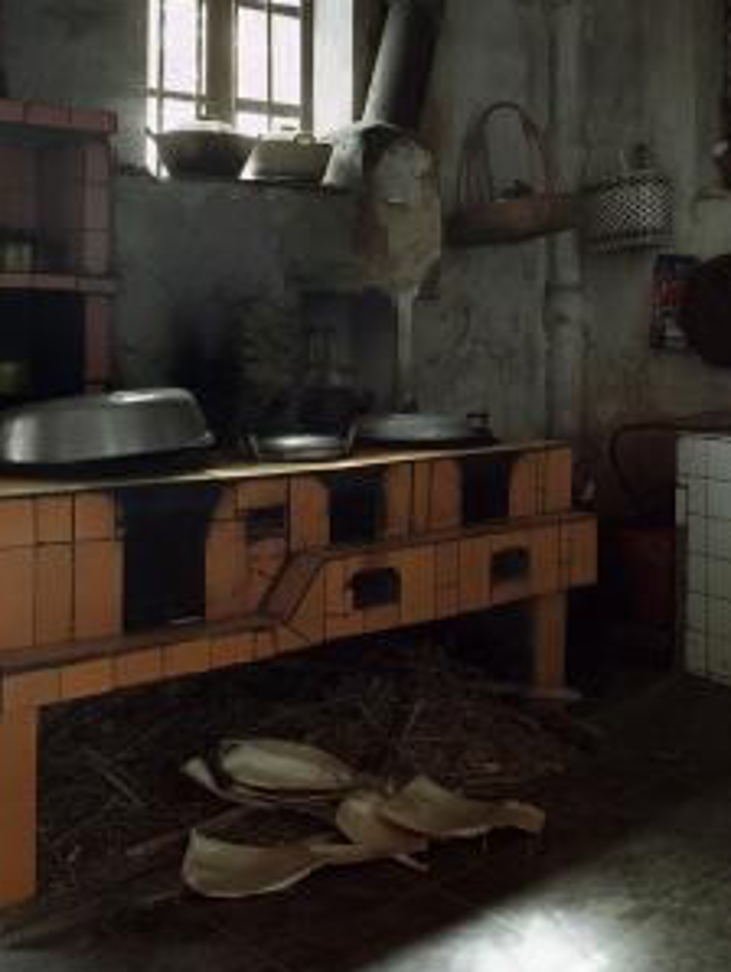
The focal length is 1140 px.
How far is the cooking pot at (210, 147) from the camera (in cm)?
411.3
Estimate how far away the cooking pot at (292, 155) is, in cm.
436.3
